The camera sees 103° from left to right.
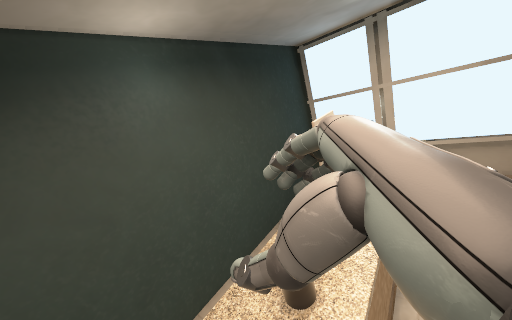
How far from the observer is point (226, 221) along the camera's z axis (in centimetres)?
248.5

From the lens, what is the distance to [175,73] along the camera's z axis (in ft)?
6.666

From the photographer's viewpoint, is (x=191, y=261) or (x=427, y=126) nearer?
(x=191, y=261)

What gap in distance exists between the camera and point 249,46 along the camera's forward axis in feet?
9.513

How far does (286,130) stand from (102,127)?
266.5 centimetres

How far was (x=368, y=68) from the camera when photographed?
11.042ft

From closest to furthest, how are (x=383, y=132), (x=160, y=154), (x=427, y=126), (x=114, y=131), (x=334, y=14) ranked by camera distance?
(x=383, y=132) → (x=114, y=131) → (x=160, y=154) → (x=334, y=14) → (x=427, y=126)

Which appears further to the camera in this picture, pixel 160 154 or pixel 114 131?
pixel 160 154

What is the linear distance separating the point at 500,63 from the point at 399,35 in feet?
3.973

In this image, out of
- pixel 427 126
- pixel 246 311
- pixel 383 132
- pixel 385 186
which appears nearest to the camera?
pixel 385 186

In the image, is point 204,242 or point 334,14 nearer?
point 204,242

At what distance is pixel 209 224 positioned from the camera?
229.3 centimetres

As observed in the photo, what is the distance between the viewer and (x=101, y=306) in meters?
1.529

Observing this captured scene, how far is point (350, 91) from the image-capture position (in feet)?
11.880

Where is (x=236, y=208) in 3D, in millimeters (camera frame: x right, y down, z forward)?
(-249, 619, 2619)

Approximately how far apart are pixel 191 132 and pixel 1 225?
1417mm

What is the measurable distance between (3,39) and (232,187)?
2.098m

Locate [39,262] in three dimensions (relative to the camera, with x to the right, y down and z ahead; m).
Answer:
(-1.366, 0.647, 1.294)

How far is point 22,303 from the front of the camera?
123.6 cm

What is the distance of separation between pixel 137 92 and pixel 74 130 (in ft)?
1.818

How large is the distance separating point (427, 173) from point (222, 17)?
2247 mm

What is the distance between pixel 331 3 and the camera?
225.7 centimetres

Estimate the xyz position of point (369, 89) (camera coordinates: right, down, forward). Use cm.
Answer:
(190.3, -118.2, 344.0)
